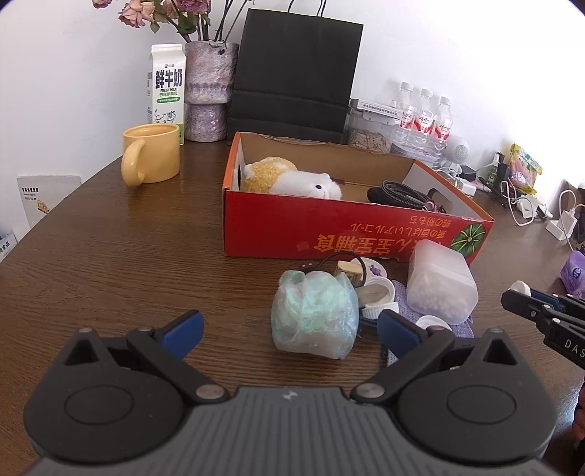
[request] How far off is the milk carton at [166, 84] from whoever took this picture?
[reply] 44.4 centimetres
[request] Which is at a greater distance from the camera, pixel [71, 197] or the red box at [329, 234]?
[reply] Pixel [71, 197]
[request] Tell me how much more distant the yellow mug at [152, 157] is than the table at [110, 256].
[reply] 11.6 centimetres
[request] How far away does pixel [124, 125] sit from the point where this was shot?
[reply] 62.4 centimetres
